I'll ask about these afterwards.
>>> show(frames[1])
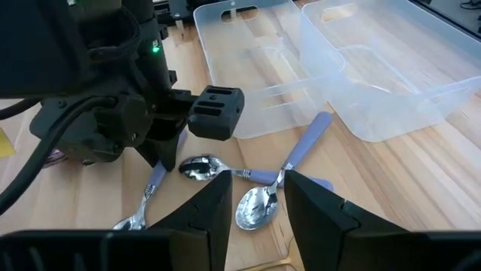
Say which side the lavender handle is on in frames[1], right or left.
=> right
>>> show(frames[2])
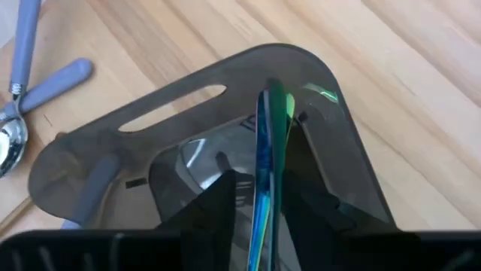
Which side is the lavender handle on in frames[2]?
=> left
